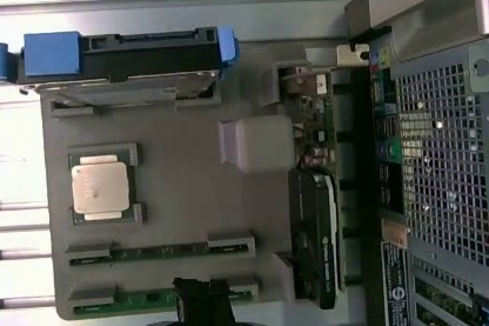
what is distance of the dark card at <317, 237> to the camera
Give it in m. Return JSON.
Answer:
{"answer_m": 0.304}
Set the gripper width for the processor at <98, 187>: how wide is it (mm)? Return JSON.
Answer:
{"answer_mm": 45}
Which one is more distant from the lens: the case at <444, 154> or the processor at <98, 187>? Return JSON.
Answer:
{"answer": "processor"}
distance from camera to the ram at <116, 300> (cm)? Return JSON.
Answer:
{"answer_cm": 35.7}
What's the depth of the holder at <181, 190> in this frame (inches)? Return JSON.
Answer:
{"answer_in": 14.7}
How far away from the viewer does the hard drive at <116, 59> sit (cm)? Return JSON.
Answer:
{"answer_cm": 22.7}
